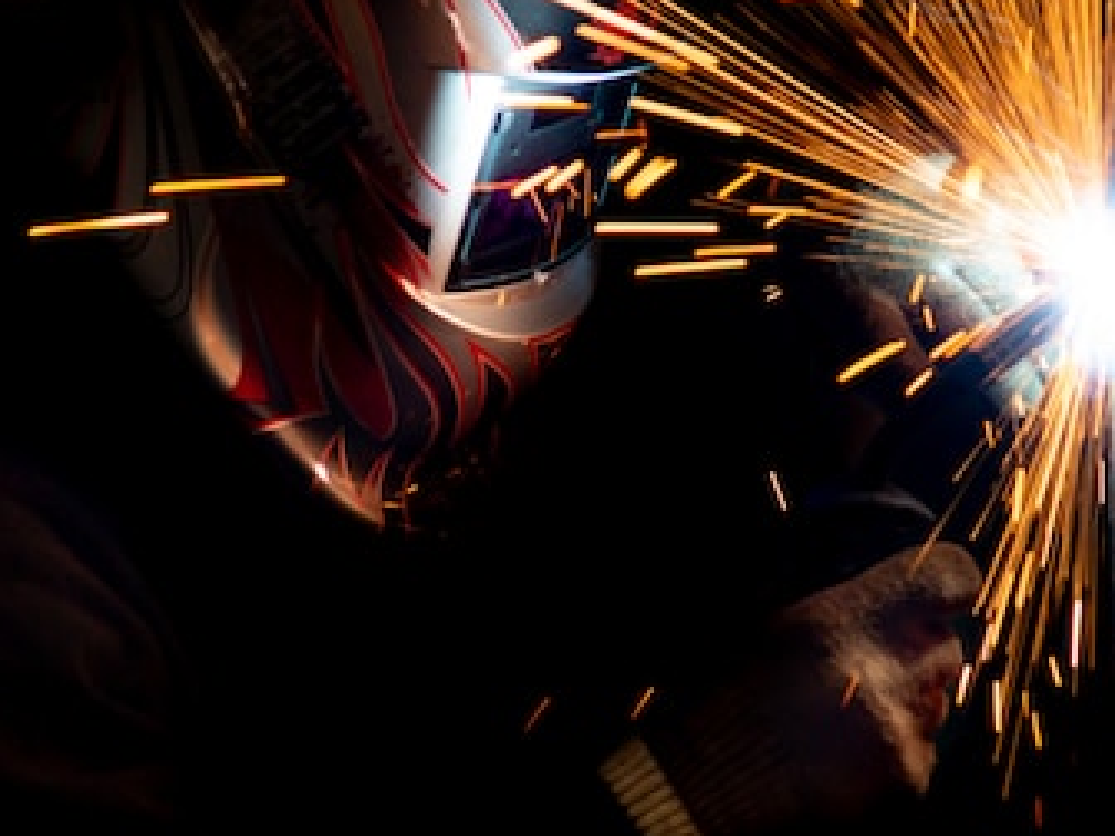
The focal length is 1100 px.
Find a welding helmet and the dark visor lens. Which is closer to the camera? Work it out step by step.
Welding helmet: at (370, 114), depth ≈ 44.1 cm
Dark visor lens: at (539, 187), depth ≈ 48.6 cm
Compare the depths: 44.1 < 48.6
Closer to the camera: welding helmet
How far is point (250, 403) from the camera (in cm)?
42.6
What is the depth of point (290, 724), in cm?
44.4
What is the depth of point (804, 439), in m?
0.63
